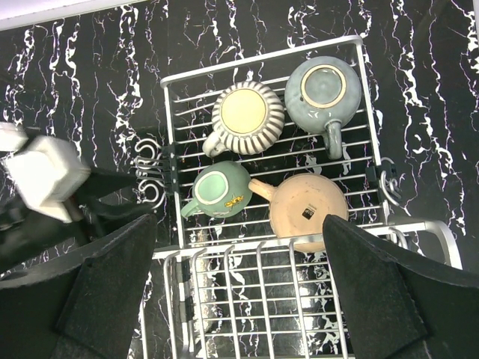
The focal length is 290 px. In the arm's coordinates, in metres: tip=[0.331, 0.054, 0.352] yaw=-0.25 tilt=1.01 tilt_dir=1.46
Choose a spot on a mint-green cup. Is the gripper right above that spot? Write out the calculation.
Mint-green cup: at (221, 194)
Spot straight below the gripper: (279, 219)
Gap right in the image ~ -0.079 m
Gap up in the image ~ 0.035 m
Image right, in the arm's axes = (cos(yaw), sin(yaw)) = (cos(-0.25), sin(-0.25)) = (0.969, -0.247)
Image up, in the arm's axes = (-sin(yaw), cos(yaw)) = (0.247, 0.969)
Move = gap right * image right + gap up * image up = -0.079 * (0.969, -0.247) + 0.035 * (0.247, 0.969) = (-0.068, 0.053) m
Target = tip + move = (0.331, 0.054) + (-0.068, 0.053) = (0.263, 0.107) m
Length of the move = sqrt((-0.068)**2 + 0.053**2) = 0.086 m
Lined up (within 0.02 m)? 0.086 >= 0.02, so no
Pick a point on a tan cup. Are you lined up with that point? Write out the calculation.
Tan cup: at (307, 197)
Spot straight below the gripper: (279, 219)
Gap right in the image ~ 0.034 m
Gap up in the image ~ 0.025 m
Image right, in the arm's axes = (cos(yaw), sin(yaw)) = (cos(-0.25), sin(-0.25)) = (0.969, -0.247)
Image up, in the arm's axes = (-sin(yaw), cos(yaw)) = (0.247, 0.969)
Move = gap right * image right + gap up * image up = 0.034 * (0.969, -0.247) + 0.025 * (0.247, 0.969) = (0.039, 0.016) m
Target = tip + move = (0.331, 0.054) + (0.039, 0.016) = (0.370, 0.070) m
Length of the move = sqrt(0.039**2 + 0.016**2) = 0.042 m
Lined up (within 0.02 m)? 0.042 >= 0.02, so no
